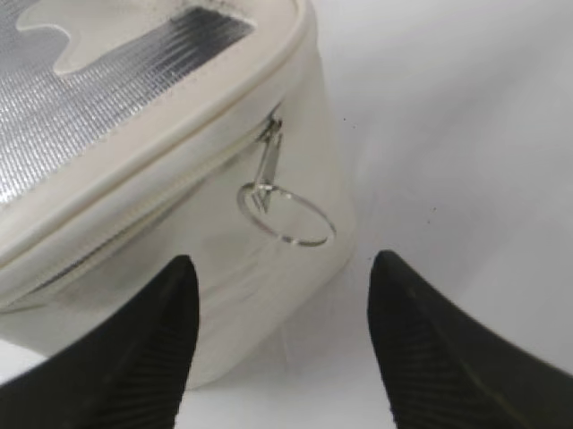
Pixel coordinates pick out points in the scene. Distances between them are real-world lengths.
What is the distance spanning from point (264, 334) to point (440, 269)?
103 millimetres

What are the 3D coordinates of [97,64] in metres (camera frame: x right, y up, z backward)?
(-0.063, 0.044, -0.145)

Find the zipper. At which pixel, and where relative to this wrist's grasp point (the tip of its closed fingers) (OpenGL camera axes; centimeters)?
(171, 191), offset (-2.9, 2.7, 0.6)

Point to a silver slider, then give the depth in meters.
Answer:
[269,147], 0.137 meters

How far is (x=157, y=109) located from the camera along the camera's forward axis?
0.117 metres

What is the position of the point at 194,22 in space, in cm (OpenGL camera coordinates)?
(-3.0, 5.6, -14.1)

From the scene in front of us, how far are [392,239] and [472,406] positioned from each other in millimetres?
203

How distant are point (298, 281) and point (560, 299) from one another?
130 millimetres

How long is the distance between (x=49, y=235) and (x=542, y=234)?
0.234 meters

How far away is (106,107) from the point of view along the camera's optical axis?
0.127 meters

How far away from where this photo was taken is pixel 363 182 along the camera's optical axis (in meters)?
0.286

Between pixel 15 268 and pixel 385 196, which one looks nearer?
pixel 15 268

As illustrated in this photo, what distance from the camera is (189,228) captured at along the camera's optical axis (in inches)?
5.50

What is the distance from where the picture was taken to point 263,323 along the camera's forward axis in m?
0.223

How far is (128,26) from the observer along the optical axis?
0.153 metres

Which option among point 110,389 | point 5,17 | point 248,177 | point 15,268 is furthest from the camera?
point 5,17

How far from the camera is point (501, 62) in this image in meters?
0.302

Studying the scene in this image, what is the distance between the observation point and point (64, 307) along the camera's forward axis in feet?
0.418

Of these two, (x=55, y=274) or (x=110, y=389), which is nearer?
(x=110, y=389)
